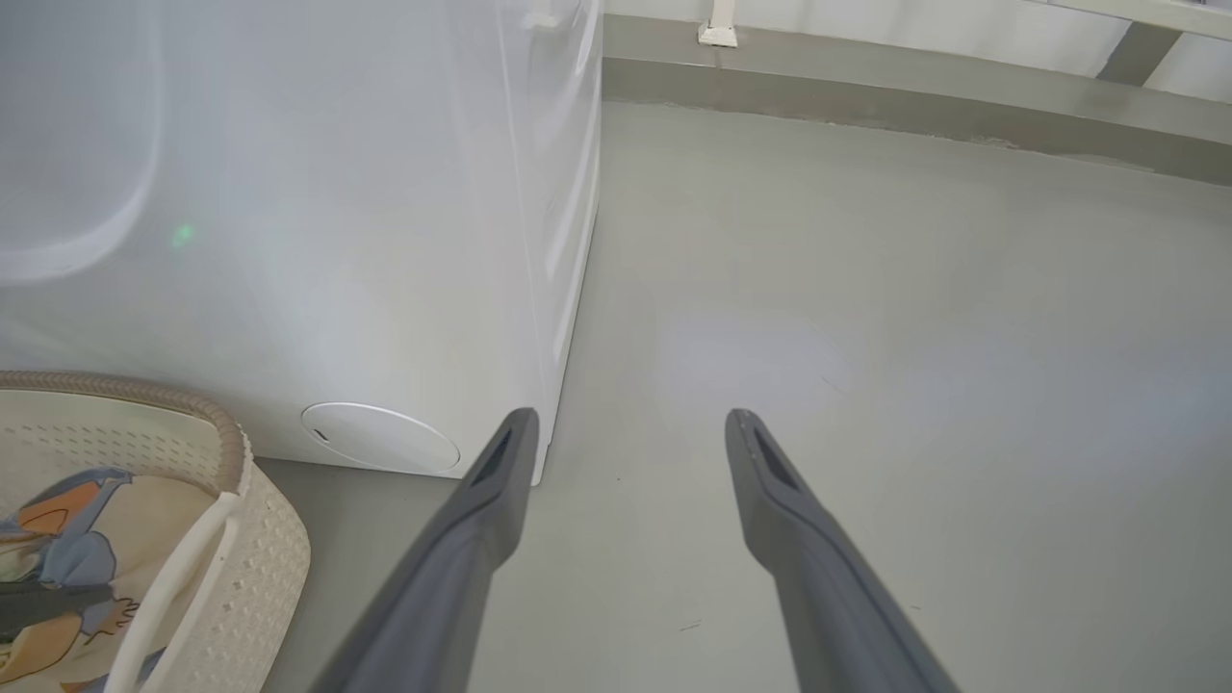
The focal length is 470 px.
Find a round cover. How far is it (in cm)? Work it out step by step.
Pixel: (380, 438)
Opposite edges: (304, 428), (457, 448)
Span in the image = sqrt((457 - 304)^2 + (448 - 428)^2) = 154 px
Physical span ≈ 10.3 cm
Depth = focal length * physical span / span in the image = 470 * 10.3 / 154 = 31.4 cm
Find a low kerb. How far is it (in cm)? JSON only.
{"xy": [865, 95], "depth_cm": 78.0}
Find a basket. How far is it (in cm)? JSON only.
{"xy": [261, 550], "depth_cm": 26.4}
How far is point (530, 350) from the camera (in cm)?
25.8
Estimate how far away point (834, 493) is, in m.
0.385
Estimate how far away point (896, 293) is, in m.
0.548
